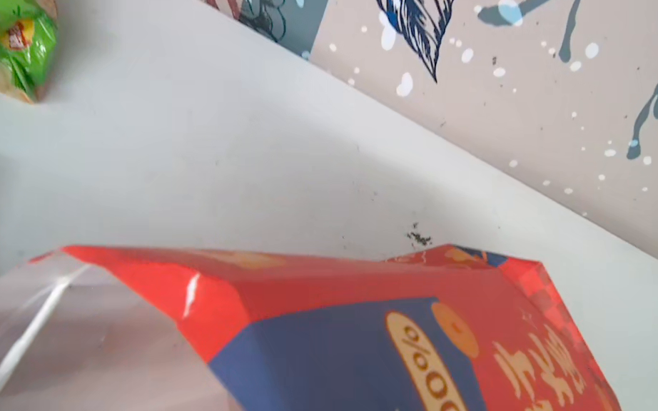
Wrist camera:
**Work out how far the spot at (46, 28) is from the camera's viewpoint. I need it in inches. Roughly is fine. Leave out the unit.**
16

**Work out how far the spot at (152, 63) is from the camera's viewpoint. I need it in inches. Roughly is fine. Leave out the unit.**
19

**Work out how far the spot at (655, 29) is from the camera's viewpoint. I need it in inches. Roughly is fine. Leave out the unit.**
17

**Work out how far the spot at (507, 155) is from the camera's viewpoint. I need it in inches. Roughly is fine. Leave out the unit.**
23

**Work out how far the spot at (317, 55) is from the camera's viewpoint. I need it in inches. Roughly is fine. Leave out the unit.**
23

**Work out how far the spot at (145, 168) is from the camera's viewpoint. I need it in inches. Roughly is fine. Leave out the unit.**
17

